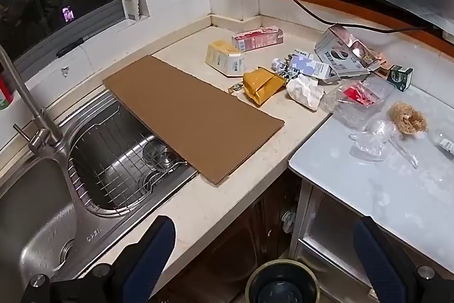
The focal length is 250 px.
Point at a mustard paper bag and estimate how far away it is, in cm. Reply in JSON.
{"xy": [262, 84], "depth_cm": 45.2}
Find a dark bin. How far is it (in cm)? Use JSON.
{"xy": [283, 296], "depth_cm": 82.5}
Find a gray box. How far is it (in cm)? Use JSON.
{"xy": [339, 51], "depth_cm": 55.1}
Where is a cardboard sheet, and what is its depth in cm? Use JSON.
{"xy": [192, 117], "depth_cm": 44.5}
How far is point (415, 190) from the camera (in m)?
0.335
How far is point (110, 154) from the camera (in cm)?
52.8
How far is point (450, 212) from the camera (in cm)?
30.3
